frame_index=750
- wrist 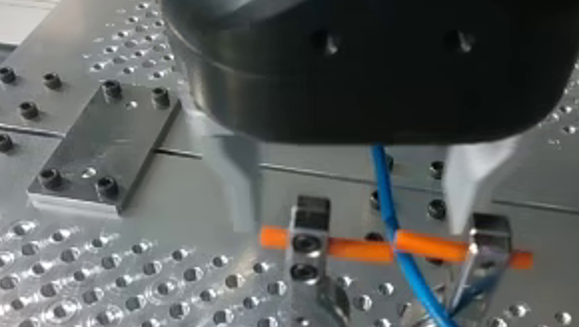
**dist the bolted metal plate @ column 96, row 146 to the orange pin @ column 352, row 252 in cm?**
Roughly 27.9 cm in a straight line.

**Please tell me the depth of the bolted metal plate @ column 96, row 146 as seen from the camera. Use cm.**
Close to 34.3 cm.

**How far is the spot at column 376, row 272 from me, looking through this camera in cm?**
I'd estimate 28.7 cm.

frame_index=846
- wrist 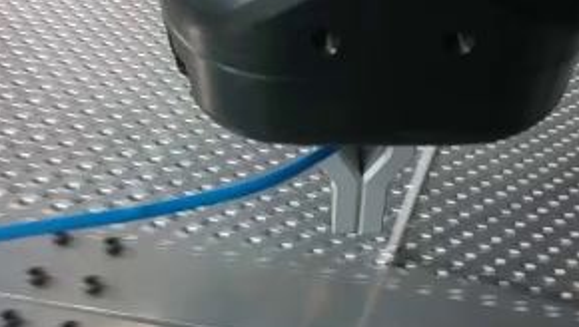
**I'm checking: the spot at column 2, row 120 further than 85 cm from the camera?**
no

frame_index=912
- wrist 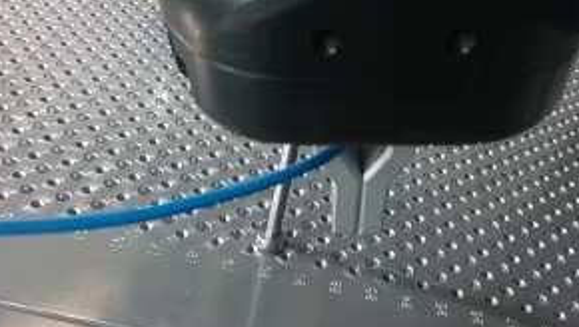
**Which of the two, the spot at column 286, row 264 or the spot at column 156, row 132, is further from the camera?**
The spot at column 156, row 132, by depth.

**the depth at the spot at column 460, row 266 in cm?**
It's about 35.8 cm away.

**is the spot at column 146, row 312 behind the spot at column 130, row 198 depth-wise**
no

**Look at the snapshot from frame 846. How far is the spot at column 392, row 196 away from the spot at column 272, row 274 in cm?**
11.9 cm

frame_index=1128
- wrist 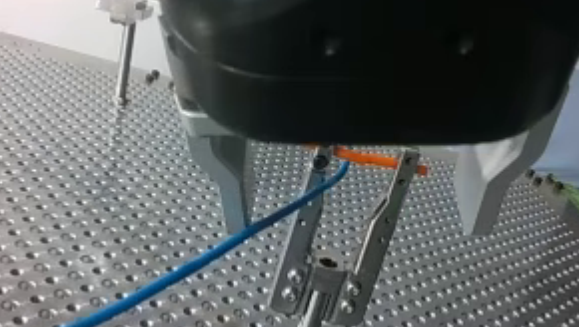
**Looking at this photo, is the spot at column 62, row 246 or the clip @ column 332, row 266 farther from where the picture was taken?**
Probably the spot at column 62, row 246.

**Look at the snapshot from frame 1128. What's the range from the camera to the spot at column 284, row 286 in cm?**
The camera is 19.3 cm from the spot at column 284, row 286.

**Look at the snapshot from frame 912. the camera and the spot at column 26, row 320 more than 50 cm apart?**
no

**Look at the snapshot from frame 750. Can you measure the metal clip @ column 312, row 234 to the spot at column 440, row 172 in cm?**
~25.7 cm

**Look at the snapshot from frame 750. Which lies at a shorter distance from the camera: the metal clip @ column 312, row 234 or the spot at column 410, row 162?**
The closer one is the metal clip @ column 312, row 234.

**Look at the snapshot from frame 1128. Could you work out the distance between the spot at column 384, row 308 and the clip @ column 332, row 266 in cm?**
Just about 23.2 cm.

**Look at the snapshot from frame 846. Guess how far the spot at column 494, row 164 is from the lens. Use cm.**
Somewhere near 47.4 cm.

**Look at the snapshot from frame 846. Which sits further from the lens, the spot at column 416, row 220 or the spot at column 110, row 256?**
Farther: the spot at column 416, row 220

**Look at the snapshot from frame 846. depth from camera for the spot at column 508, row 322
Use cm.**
It's about 35.1 cm away.

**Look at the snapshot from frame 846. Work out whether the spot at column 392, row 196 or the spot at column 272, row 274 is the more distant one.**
The spot at column 392, row 196 is farther.

